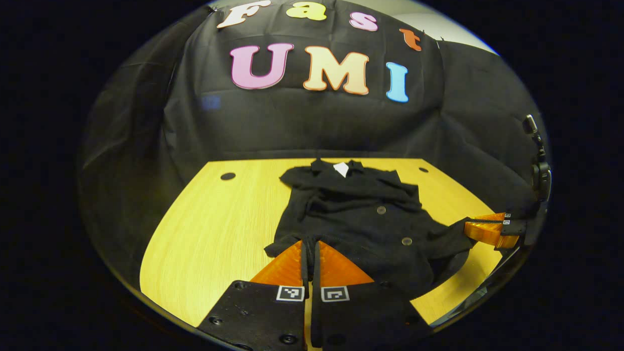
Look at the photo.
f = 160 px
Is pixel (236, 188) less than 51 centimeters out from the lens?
yes
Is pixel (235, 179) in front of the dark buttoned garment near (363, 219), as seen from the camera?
no
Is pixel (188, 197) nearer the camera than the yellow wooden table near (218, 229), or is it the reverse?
the yellow wooden table near (218, 229)
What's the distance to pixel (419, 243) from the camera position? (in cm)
21.8 centimeters
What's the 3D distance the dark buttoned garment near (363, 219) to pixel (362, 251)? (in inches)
3.5 inches
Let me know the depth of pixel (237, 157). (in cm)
75.0 centimeters
